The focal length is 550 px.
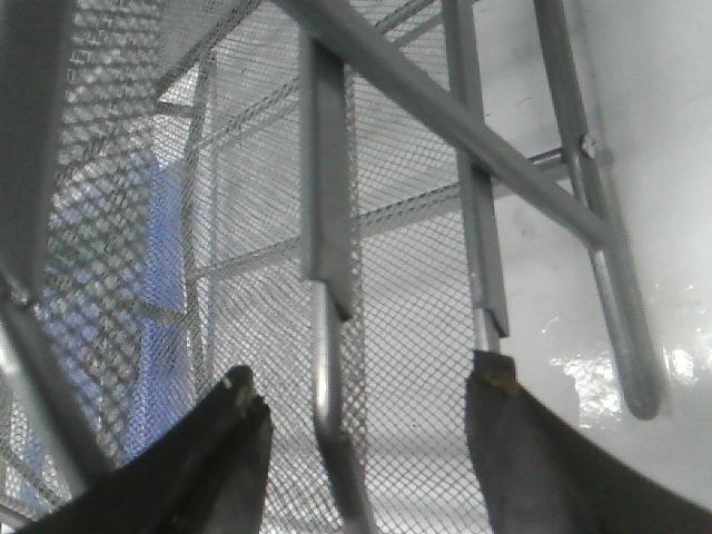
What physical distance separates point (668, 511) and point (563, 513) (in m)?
0.011

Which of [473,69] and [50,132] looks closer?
[50,132]

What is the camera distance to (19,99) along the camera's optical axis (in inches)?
2.93

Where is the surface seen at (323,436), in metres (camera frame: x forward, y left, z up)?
(0.102, 0.005, -0.034)

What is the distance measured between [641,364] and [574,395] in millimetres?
28

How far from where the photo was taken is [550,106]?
0.730ft

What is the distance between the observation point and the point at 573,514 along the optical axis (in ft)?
0.210

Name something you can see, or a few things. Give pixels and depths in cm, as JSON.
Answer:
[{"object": "rack", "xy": [324, 167], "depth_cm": 11.1}]

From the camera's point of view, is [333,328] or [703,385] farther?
[703,385]

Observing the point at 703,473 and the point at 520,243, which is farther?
the point at 520,243

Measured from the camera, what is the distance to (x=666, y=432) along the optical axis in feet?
0.587

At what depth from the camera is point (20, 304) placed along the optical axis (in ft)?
0.227

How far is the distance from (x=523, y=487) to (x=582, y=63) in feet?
0.616

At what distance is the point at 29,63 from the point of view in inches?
3.00

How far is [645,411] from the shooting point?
0.599 ft

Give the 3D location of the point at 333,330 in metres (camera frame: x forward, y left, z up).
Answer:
(0.107, 0.004, -0.015)

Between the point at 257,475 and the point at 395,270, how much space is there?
16.2cm

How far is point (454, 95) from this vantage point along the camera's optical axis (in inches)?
5.52
